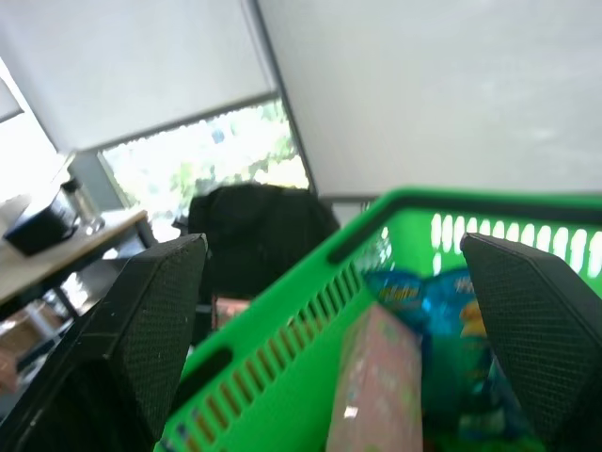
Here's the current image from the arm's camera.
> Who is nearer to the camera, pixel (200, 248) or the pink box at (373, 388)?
pixel (200, 248)
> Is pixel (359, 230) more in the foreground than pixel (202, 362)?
no
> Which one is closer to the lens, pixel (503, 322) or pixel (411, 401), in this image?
pixel (503, 322)
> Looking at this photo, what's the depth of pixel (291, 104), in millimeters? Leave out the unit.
1035
